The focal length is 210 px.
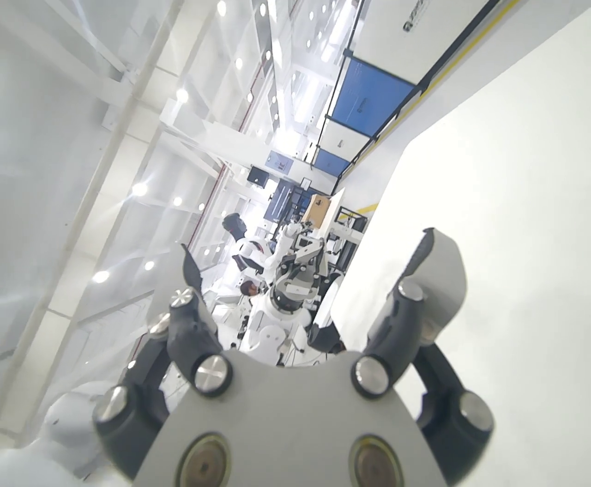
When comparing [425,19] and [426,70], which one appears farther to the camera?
[426,70]

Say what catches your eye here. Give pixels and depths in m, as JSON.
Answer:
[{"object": "white table", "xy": [499, 193], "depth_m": 0.259}]

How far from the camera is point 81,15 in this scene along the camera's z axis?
2.103 m

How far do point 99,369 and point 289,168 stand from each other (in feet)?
16.195

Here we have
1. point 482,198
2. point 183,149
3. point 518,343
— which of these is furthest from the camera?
point 183,149

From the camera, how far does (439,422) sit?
6.5 cm

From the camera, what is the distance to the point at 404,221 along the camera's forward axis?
1.508 ft

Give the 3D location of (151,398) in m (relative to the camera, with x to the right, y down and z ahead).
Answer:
(-0.051, 0.055, 0.066)

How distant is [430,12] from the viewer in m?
1.886

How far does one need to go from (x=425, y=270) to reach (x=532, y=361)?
7.23 inches

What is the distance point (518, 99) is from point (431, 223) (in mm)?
205

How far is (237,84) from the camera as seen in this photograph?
4262mm

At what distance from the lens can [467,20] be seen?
6.058 feet

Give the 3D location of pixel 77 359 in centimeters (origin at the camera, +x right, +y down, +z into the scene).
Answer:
(-366.2, 205.9, 319.9)

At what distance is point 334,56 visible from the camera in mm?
4707

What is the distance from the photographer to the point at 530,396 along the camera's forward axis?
6.23 inches

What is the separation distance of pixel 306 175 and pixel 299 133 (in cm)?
173.4
